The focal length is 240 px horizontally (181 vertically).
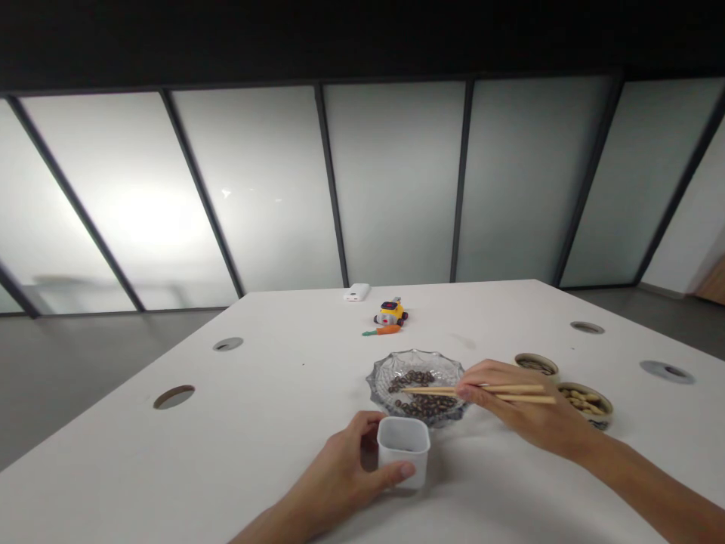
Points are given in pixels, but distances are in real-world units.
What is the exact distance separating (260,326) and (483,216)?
1.974 meters

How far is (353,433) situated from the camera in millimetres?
291

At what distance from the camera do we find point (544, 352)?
0.499 meters

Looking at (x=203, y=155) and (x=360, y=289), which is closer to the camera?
(x=360, y=289)

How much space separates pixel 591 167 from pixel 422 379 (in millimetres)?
2445

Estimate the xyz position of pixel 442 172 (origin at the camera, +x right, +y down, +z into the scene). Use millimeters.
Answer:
(606, -992, 1747)

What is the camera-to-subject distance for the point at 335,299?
861mm

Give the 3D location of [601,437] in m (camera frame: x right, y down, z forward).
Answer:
(0.223, 0.205, 0.204)

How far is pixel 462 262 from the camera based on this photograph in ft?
7.172

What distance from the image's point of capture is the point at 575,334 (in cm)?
57.0

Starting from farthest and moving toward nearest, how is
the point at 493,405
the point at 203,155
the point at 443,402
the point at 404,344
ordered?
the point at 203,155, the point at 404,344, the point at 443,402, the point at 493,405

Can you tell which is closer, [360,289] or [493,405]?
[493,405]

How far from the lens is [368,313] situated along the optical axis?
74.2cm

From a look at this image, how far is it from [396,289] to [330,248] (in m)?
1.247

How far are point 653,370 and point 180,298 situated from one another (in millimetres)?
3507

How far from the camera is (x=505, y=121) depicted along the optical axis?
1552mm

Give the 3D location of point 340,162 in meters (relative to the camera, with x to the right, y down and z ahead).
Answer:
(-0.156, -1.070, 1.751)

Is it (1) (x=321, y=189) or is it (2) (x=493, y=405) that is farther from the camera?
(1) (x=321, y=189)

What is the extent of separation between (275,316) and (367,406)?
49.2 cm

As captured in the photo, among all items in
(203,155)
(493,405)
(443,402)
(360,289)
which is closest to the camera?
(493,405)

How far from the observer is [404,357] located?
47.8 cm

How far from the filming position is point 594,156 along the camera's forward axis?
162.6cm

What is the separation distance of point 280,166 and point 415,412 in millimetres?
2014
